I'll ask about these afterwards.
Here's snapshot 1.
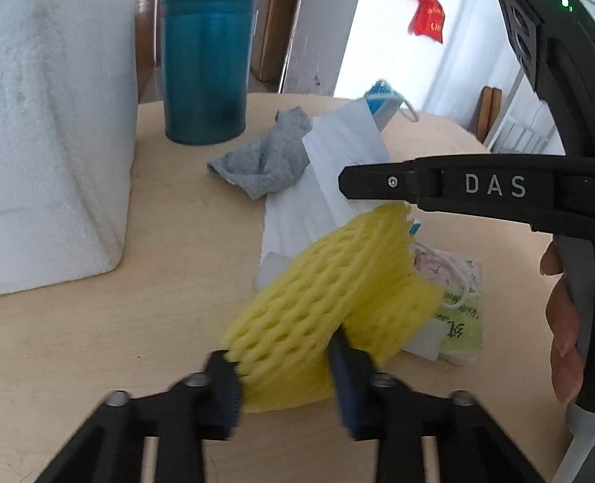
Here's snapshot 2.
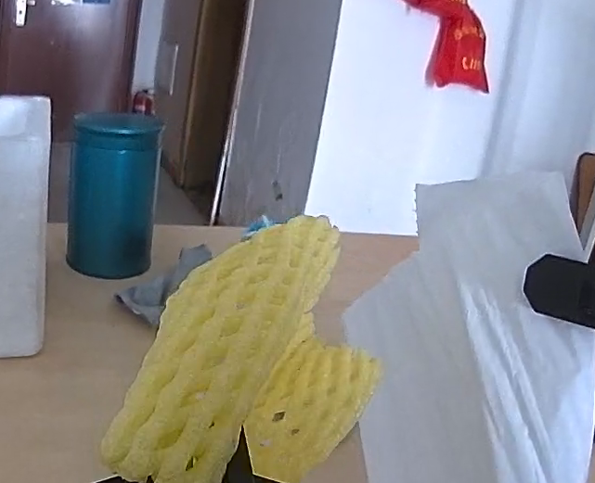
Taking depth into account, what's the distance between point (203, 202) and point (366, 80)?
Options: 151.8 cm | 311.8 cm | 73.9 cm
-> 151.8 cm
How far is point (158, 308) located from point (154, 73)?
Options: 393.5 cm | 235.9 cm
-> 393.5 cm
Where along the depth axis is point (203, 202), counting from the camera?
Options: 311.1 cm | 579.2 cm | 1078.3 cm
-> 311.1 cm
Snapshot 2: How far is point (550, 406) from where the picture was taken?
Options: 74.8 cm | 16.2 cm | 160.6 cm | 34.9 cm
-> 16.2 cm
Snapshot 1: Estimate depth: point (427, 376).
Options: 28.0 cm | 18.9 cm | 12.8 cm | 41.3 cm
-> 12.8 cm
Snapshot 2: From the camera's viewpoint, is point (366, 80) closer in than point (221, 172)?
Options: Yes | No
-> Yes
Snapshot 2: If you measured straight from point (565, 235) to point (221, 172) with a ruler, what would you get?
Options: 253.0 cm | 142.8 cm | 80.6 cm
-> 253.0 cm
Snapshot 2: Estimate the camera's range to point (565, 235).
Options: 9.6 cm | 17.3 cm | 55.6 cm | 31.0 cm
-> 17.3 cm
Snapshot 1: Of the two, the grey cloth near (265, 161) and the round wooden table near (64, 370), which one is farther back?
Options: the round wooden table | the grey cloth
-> the grey cloth
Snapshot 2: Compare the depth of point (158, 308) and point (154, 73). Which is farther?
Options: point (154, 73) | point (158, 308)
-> point (154, 73)
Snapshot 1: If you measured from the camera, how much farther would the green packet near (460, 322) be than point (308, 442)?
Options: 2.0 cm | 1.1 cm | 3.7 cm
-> 3.7 cm
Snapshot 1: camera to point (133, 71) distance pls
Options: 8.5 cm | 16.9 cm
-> 16.9 cm
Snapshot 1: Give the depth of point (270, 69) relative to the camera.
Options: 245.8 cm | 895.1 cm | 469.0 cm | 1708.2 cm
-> 245.8 cm
